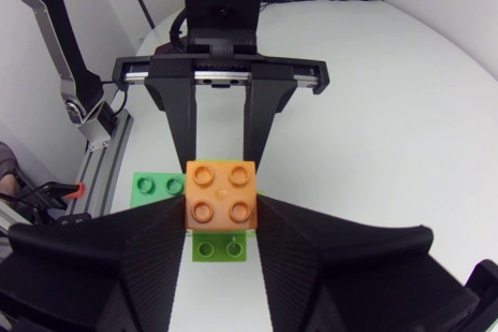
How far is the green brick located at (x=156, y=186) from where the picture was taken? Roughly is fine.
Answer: 5 in
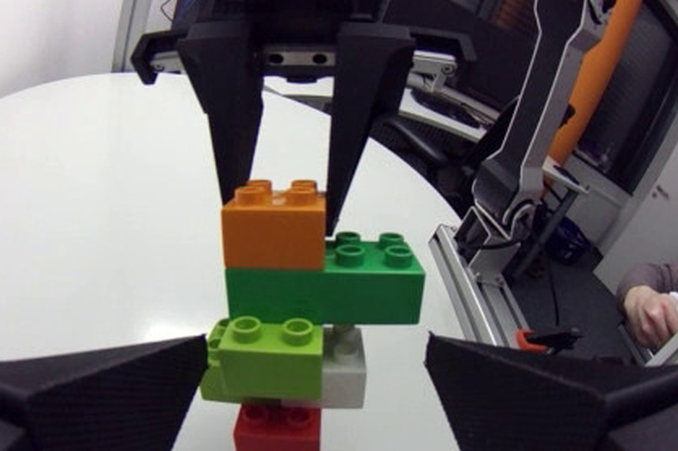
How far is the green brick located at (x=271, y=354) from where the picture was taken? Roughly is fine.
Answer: 4 in
